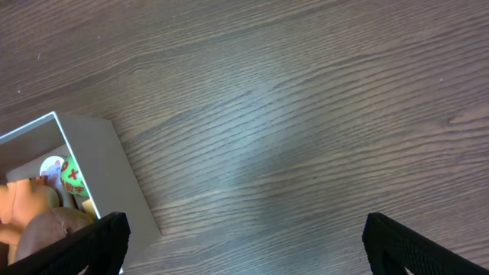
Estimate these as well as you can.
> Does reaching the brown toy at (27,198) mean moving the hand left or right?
left
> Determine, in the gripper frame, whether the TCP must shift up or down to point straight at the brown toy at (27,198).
down
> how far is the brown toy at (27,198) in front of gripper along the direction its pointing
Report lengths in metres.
0.170 metres
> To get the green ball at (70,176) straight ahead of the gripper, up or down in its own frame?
down
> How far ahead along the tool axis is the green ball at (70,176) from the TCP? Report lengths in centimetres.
17.7 centimetres
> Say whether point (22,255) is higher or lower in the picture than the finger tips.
lower
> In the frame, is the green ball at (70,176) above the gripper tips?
yes
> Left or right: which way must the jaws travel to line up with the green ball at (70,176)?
left
